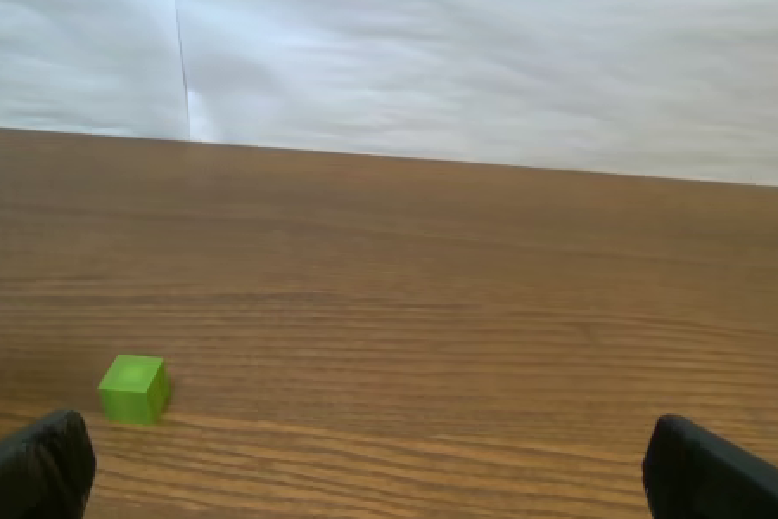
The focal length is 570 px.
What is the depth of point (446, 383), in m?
0.35
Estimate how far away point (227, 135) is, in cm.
63.6
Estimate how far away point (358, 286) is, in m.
0.43
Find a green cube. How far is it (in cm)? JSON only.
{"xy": [135, 379], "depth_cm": 30.7}
